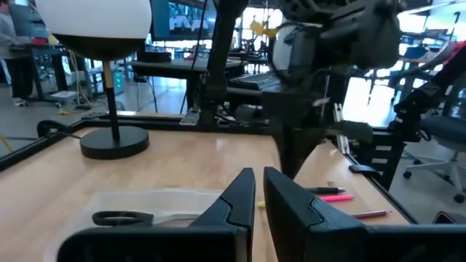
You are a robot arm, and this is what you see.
left/right shift for the pink marker	0.18 m to the right
left/right shift for the black pen	0.16 m to the right
the pink marker height off gripper centerline, wrist view	0.20 m down
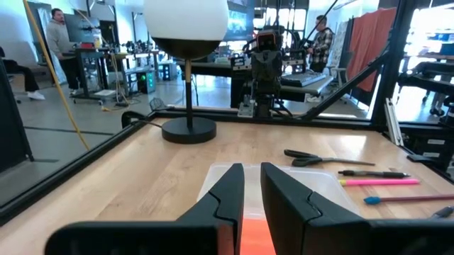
left/right shift for the black pen at pixel column 349, row 173	0.24 m to the right
left/right shift for the pink pen at pixel column 374, row 181	0.27 m to the right
the black pen at pixel column 349, row 173 height off gripper centerline, wrist view	0.19 m down
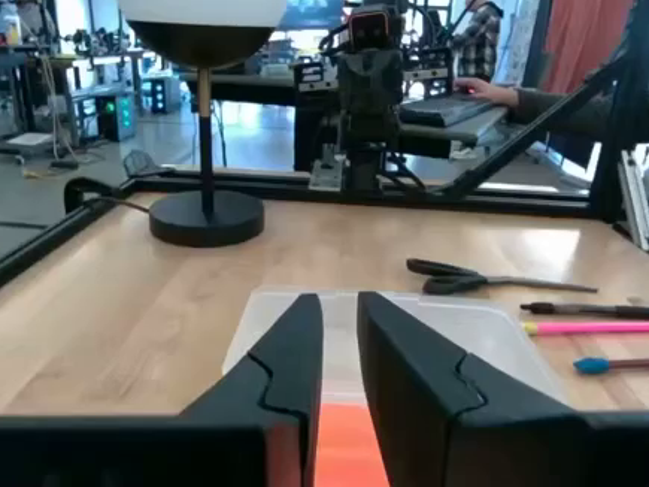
left/right shift for the black pen at pixel column 543, row 308	0.24 m to the right
the black pen at pixel column 543, row 308 height off gripper centerline, wrist view	0.19 m down
